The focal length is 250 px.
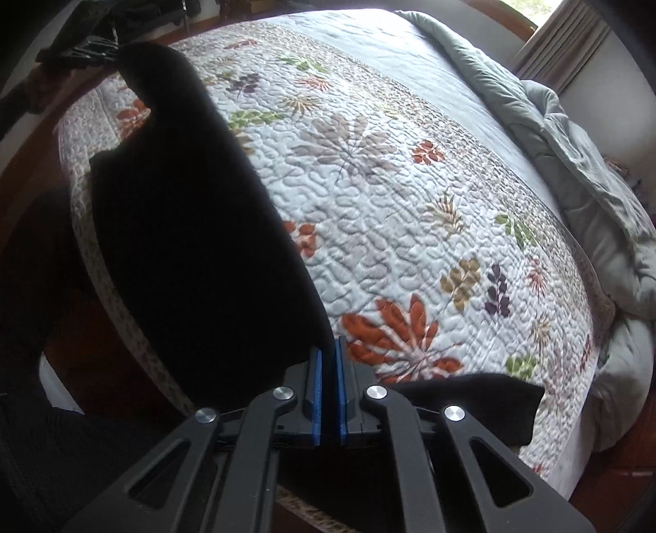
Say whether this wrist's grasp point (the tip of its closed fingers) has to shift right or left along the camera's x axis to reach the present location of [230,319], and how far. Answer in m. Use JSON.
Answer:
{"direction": "left", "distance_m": 0.098}

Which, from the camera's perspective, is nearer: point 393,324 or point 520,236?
point 393,324

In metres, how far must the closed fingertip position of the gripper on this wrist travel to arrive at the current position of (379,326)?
0.159

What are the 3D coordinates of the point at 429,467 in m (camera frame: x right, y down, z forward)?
(0.025, 0.046, 0.045)

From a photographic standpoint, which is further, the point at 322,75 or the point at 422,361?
the point at 322,75

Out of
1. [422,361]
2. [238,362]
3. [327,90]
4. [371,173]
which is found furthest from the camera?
[327,90]

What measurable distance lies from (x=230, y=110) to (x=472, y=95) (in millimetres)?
803

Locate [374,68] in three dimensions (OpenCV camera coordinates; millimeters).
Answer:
(128, -580, 502)

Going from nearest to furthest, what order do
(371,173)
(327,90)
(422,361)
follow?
1. (422,361)
2. (371,173)
3. (327,90)

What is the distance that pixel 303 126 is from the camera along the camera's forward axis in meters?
0.353

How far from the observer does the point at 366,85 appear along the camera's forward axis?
45.3cm

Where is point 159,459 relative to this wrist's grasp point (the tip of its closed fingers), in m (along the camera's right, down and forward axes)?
(-0.047, 0.012, -0.086)

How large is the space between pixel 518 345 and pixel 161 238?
523 millimetres

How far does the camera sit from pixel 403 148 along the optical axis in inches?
15.09

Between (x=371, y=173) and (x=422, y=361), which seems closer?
(x=422, y=361)

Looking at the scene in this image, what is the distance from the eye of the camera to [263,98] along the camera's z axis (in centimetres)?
36.4

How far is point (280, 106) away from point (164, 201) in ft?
0.871

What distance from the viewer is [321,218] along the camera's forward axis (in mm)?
304

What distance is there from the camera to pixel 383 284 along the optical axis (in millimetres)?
292

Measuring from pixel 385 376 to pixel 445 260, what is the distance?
0.177m

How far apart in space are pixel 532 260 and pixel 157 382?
62.8 cm

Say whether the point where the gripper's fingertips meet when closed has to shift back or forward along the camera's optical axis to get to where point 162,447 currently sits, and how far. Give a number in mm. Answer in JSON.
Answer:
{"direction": "back", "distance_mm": 83}

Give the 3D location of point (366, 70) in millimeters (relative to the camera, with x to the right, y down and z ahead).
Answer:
(101, -545, 485)

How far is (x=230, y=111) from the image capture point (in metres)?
0.341

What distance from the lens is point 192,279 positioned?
24.0 cm

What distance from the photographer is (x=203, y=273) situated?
24.0 centimetres

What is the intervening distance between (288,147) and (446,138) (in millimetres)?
346
